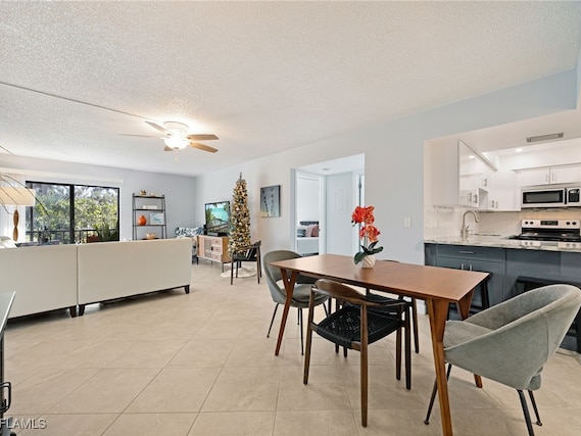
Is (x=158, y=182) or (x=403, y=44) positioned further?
(x=158, y=182)

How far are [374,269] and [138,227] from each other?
7.12 metres

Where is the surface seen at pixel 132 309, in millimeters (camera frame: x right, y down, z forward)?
(-1995, 1167, 3444)

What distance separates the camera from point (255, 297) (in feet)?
12.7

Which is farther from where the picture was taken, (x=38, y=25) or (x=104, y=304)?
(x=104, y=304)

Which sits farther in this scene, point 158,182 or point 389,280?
point 158,182

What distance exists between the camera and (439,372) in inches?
51.9

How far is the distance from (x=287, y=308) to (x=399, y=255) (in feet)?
5.96

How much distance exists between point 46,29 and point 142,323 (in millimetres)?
2707

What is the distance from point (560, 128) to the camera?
2566 mm

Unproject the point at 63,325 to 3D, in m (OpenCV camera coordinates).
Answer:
(-2.46, 1.17, 2.99)

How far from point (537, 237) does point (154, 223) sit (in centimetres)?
857

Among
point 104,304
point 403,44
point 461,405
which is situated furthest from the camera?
point 104,304

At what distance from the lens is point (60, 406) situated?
1.70 m

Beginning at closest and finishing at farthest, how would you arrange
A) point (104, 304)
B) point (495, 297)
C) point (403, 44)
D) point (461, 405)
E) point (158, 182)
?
point (461, 405)
point (403, 44)
point (495, 297)
point (104, 304)
point (158, 182)

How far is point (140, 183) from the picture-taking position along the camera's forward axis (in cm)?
734

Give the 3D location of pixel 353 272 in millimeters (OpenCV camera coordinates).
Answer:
(475, 402, 1937)

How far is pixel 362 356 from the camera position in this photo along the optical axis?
58.1 inches

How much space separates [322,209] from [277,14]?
4.62 meters

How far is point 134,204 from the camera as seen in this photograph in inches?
286

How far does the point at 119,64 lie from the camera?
7.50ft

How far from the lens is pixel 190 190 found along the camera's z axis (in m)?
8.24

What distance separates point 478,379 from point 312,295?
1.28m
